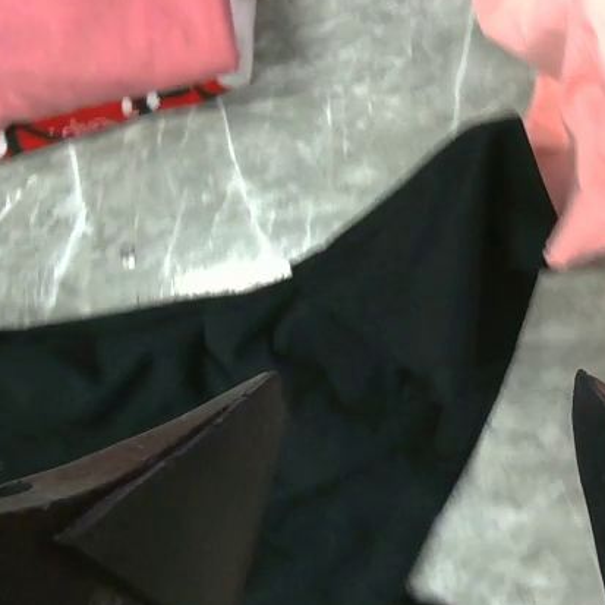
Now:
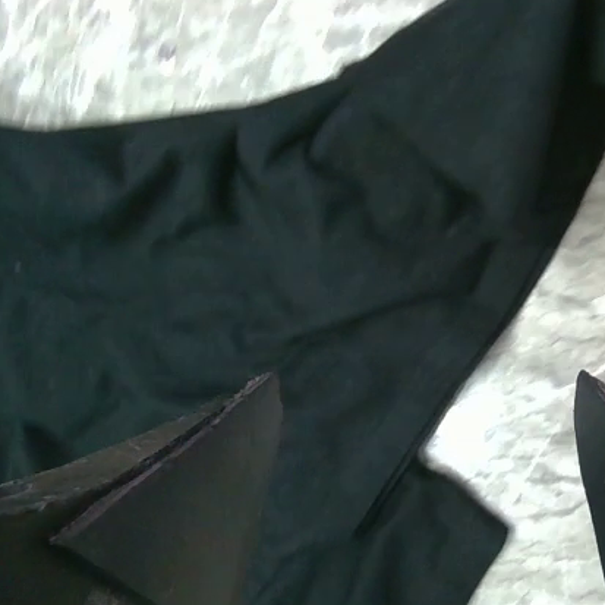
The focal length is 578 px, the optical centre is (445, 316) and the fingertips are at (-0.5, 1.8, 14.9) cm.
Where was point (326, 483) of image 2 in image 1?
out of view
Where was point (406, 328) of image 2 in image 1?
[379, 481]
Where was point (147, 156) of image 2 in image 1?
[120, 352]
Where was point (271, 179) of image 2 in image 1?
[241, 368]
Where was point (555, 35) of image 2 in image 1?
[470, 237]
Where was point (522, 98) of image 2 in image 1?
[449, 288]
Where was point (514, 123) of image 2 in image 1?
[446, 310]
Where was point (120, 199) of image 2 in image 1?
[99, 394]
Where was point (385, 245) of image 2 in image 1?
[350, 417]
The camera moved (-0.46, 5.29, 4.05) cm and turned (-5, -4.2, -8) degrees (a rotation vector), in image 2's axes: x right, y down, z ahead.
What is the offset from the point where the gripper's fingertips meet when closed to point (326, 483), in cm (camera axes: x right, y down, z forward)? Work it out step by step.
In image 1: out of view, so can't triangulate
Depth ≈ 32.7 cm
Right of the camera = (x - centre x) × depth / focal length = (326 - 445) × 32.7 / 578 = -6.7 cm
Down from the camera = (y - centre y) × depth / focal length = (483 - 316) × 32.7 / 578 = 9.4 cm
From the fingertips = (right, down, depth) - fingertips = (-6.7, 9.4, 32.7) - (-0.5, 1.8, 14.9) = (-6.2, 7.6, 17.8) cm
Is that point where the fingertips would close? no
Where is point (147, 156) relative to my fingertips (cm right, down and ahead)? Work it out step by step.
In image 1: (120, 352)
Lens distortion: small
Corrected for the turn = (120, 352) rotated by (5, 4.2, 8) degrees = (175, 260)
Disparity in y = 260 - 156 = 104 px
Pixels from centre = 260 - 316 = -56 px
Depth = (focal length × move down - pixels from centre × move ahead) / disparity = (578 × 5.29 - (-56) × 4.05) / 104 = (3057.62 - (-226.8)) / 104 = 3284.42 / 104 = 31.6 cm
Right of the camera ≈ -16.5 cm
Down from the camera ≈ -8.9 cm
From the fingertips = (right, down, depth) - fingertips = (-16.5, -8.9, 31.6) - (-0.5, 1.8, 14.9) = (-16.0, -10.7, 16.7) cm
Is that point where the fingertips would close? no
